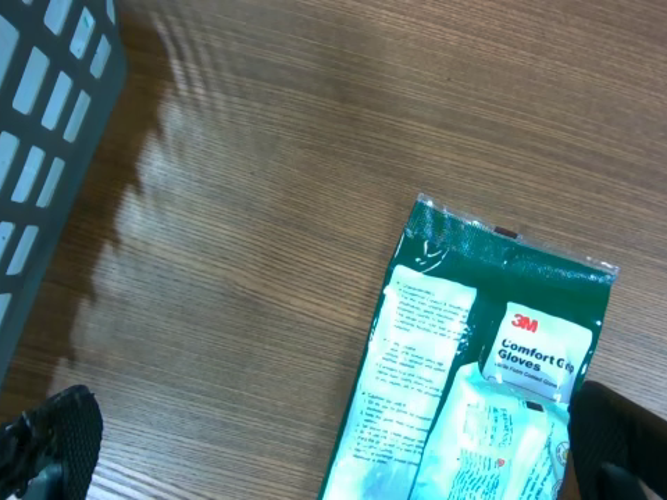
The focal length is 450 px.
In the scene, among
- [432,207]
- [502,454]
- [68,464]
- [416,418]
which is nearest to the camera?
[68,464]

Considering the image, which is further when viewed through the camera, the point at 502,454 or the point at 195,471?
the point at 195,471

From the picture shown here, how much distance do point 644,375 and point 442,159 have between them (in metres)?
0.190

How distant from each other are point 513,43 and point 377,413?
25.2cm

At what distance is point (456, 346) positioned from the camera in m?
0.268

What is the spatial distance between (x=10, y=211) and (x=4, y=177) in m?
0.021

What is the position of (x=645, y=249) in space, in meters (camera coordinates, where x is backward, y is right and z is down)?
(-0.290, 0.203, 0.000)

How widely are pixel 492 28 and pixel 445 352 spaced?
0.212 meters

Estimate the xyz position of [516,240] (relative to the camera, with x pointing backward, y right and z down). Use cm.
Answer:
(-28.2, 11.5, -0.6)

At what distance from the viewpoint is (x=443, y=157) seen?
0.947 ft

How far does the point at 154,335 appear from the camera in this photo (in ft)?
0.904

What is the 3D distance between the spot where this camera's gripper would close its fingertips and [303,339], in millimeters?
185

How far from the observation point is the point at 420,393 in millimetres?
265

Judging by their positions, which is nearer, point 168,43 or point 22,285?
point 22,285

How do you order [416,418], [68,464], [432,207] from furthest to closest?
[432,207]
[416,418]
[68,464]

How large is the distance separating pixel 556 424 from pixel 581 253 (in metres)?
0.111

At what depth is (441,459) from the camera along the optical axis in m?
0.253

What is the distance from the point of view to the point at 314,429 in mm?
275

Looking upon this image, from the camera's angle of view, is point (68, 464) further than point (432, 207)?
No

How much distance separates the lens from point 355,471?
259 millimetres

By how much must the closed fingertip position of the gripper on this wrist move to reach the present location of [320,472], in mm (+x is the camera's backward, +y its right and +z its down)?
(-179, -8, 102)

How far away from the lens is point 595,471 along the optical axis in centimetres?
8.4

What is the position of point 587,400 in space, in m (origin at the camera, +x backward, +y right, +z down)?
(-0.087, 0.050, 0.030)

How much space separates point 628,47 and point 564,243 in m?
0.140

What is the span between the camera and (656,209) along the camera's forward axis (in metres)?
0.292

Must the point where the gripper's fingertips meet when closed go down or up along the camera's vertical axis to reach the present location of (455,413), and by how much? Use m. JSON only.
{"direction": "down", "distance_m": 0.061}

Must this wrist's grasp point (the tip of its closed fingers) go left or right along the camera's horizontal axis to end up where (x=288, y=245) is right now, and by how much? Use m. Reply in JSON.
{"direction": "left", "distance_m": 0.028}
